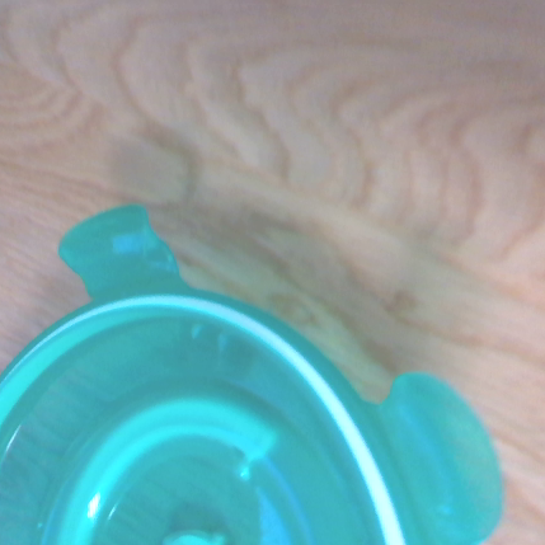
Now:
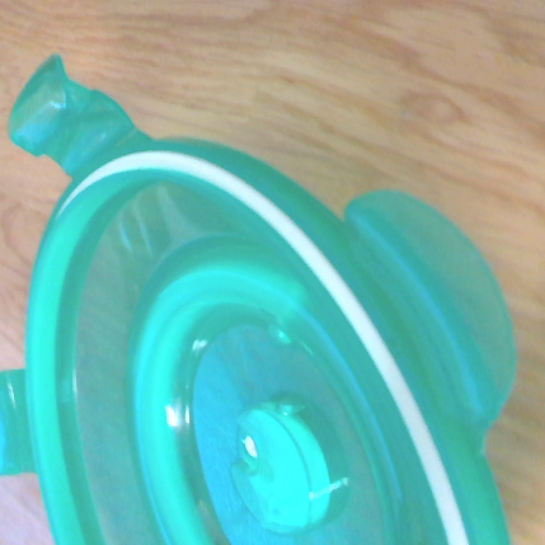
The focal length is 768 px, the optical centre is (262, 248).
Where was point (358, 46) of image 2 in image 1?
[245, 248]
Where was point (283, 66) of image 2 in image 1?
[185, 249]
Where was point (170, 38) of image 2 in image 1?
[96, 204]
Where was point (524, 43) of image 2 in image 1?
[362, 277]
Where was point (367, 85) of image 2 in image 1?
[247, 280]
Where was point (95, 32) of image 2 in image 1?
[32, 182]
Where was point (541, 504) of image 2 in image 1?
out of view
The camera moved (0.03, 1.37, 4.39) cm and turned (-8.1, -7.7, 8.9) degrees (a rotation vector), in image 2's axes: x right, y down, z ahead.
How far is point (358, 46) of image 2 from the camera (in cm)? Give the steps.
Same point in image 1: (245, 248)
Lens distortion: small
With the camera's turn undone = (245, 248) rotated by (8.1, 7.7, -8.9) degrees = (340, 133)
Parallax in y = 133 - 46 = 87 px
Pixels from centre = 133 - 248 = -115 px
Depth = (focal length * move down - pixels from centre * move ahead) / parallax = (768 * 1.37 - (-115) * 4.39) / 87 = (1052.16 - (-504.85)) / 87 = 1557.01 / 87 = 17.9 cm
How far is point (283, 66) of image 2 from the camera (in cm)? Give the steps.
Same point in image 1: (185, 249)
Lens distortion: small
With the camera's turn undone = (185, 249) rotated by (8.1, 7.7, -8.9) degrees = (281, 144)
Parallax in y = 144 - 66 = 78 px
Pixels from centre = 144 - 248 = -104 px
Depth = (focal length * move down - pixels from centre * move ahead) / parallax = (768 * 1.37 - (-104) * 4.39) / 78 = (1052.16 - (-456.56)) / 78 = 1508.72 / 78 = 19.3 cm
